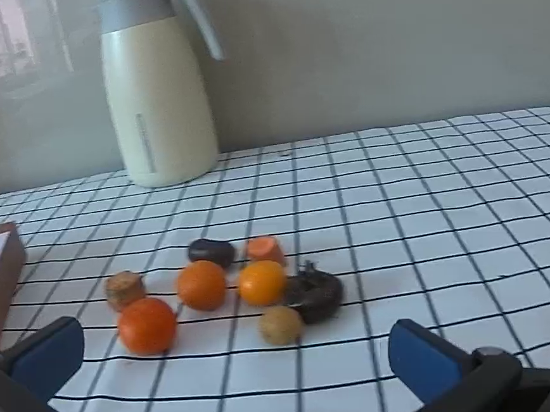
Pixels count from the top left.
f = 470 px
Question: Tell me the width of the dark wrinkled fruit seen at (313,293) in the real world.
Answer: 3.8 centimetres

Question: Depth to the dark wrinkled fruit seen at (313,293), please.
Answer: 31.2 centimetres

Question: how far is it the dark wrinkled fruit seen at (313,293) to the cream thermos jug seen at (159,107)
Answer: 35.1 centimetres

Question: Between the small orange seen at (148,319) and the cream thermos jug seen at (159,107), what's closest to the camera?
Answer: The small orange

